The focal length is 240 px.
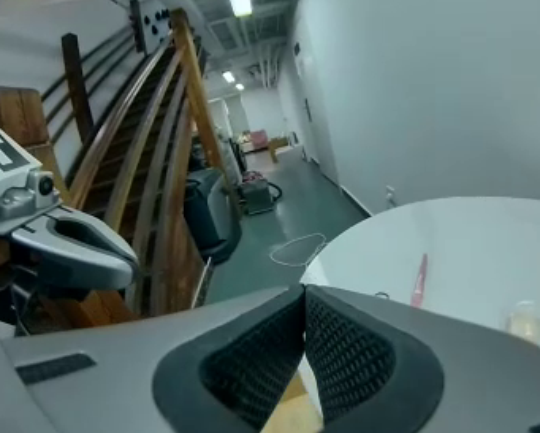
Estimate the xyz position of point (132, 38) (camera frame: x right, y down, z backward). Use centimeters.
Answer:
(-260.5, -299.8, -334.7)

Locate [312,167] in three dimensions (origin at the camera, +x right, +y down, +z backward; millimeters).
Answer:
(718, -827, -3949)

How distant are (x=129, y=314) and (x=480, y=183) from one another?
1.21m

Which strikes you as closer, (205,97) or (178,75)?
(178,75)

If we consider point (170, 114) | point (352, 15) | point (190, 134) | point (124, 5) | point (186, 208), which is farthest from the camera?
point (124, 5)

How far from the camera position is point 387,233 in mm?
459

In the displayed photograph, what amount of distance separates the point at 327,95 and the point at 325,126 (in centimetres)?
43.8

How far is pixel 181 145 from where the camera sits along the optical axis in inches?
74.45

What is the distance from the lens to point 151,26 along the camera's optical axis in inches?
183.63

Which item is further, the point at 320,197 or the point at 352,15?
the point at 320,197

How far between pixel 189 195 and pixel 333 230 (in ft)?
3.91

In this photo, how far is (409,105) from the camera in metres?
0.84

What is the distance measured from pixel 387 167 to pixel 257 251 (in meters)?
1.25

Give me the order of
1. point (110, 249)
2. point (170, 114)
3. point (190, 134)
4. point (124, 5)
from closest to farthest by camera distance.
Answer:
point (110, 249), point (170, 114), point (190, 134), point (124, 5)

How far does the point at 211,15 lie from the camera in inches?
92.92

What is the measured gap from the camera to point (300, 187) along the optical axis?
3.18 meters

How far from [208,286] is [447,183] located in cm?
164.5

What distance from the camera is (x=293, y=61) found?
2.92 meters

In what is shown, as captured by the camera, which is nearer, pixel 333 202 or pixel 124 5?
pixel 333 202

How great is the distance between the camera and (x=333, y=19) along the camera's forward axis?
4.143ft

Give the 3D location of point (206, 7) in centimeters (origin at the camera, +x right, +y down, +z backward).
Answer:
(-86.2, -242.6, -220.1)

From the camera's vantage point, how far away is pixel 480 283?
0.27m

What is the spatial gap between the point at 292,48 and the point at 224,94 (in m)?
1.95
